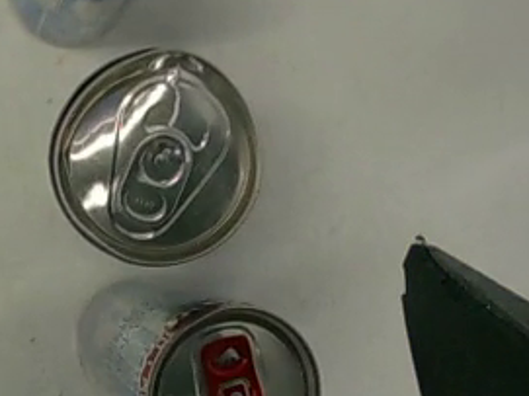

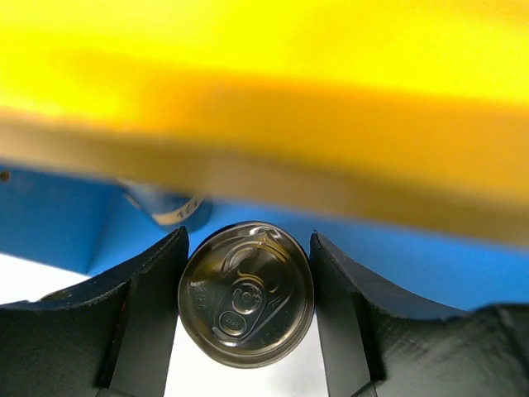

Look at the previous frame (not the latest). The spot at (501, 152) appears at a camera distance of 41 cm.
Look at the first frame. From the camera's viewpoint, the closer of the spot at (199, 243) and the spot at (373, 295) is the spot at (199, 243).
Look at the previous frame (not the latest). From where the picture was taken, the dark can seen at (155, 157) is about 19 cm away.
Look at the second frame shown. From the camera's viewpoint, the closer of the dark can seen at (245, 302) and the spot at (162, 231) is the dark can seen at (245, 302).
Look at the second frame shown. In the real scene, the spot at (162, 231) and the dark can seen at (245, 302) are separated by 18 cm, point to point.
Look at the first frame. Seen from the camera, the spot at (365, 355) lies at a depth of 38 cm.
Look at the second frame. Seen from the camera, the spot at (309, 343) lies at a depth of 28 cm.
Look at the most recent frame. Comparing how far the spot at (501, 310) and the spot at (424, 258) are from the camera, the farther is the spot at (424, 258).
